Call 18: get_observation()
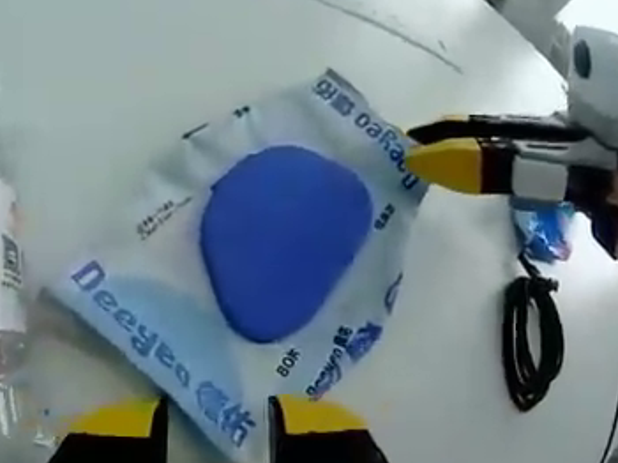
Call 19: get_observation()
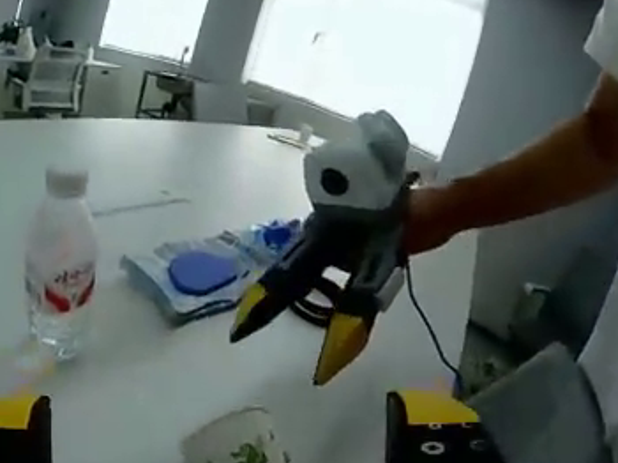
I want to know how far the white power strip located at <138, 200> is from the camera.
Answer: About 0.599 m
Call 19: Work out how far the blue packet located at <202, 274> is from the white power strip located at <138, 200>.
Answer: About 0.241 m
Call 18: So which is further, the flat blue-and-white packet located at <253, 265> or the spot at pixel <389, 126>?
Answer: The spot at pixel <389, 126>
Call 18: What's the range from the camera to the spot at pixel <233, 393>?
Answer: About 0.132 m
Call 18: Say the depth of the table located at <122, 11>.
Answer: About 0.191 m
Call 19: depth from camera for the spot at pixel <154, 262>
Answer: About 0.434 m
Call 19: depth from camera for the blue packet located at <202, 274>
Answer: About 0.459 m
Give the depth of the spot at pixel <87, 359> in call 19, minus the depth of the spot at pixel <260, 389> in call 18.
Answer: 0.137 m
